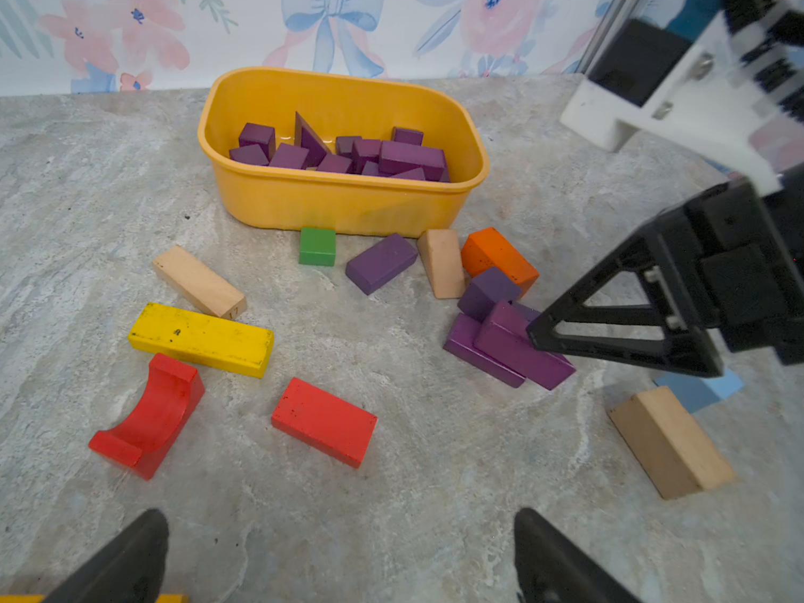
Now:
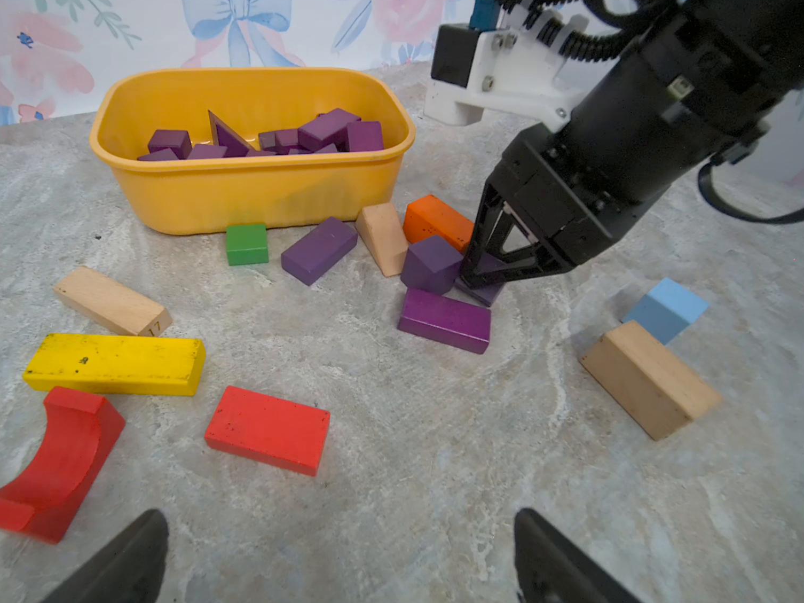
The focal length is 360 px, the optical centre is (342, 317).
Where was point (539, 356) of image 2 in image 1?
[569, 400]
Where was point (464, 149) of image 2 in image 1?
[530, 179]
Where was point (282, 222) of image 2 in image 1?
[350, 231]
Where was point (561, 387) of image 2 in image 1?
[585, 433]
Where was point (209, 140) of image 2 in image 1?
[290, 137]
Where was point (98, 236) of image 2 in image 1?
[187, 216]
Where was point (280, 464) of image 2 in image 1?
[330, 452]
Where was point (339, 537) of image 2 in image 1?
[372, 523]
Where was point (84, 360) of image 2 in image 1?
[177, 331]
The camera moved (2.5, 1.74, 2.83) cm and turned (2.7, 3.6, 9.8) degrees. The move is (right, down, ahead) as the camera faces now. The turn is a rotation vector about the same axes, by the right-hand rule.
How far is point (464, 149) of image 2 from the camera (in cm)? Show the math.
Same point in image 1: (530, 179)
Lens distortion: small, but non-square pixels can throw off triangulation
Estimated depth ≈ 41.4 cm
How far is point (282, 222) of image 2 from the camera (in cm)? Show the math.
Same point in image 1: (350, 231)
Lens distortion: small
With the camera's turn undone = (350, 231) rotated by (-2.7, -3.6, -9.8) degrees = (314, 250)
Parallax in x = 314 − 282 = 32 px
Pixels from centre = 314 − 342 = -28 px
Depth = (focal length × move right − pixels from centre × move ahead) / parallax = (360 × 2.5 − (-28) × 2.83) / 32 = (900 − (-79.24)) / 32 = 979.24 / 32 = 30.6 cm
